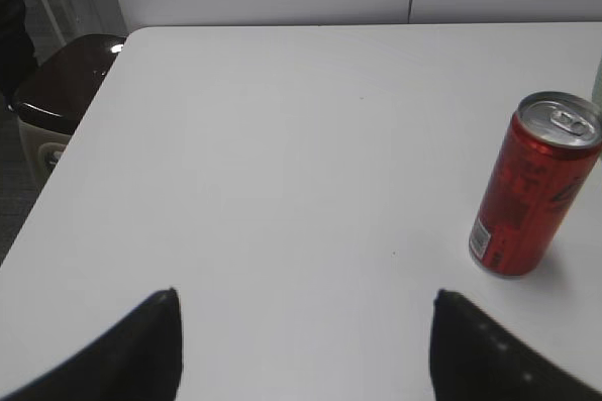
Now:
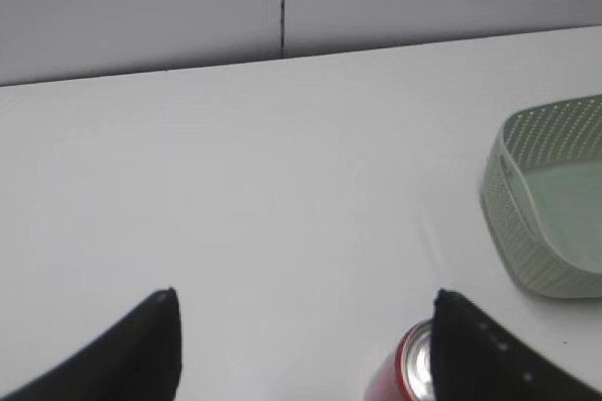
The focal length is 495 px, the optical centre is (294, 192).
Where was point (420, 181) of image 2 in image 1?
hidden
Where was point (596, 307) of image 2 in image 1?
out of view
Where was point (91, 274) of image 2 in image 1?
[232, 139]
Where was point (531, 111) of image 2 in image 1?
out of view
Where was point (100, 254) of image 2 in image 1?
[240, 128]
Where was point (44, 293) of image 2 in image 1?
[195, 147]
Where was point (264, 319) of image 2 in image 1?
[374, 182]
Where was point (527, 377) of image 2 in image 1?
on the gripper
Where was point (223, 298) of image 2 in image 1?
[339, 165]
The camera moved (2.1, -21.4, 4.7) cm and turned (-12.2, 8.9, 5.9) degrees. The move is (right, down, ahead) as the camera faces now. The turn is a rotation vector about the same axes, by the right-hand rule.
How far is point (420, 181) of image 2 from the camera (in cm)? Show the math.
Match in image 1: hidden, so can't triangulate
Depth ≈ 47.8 cm
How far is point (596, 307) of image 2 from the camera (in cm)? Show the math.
Match in image 1: out of view, so can't triangulate
Depth ≈ 42.1 cm
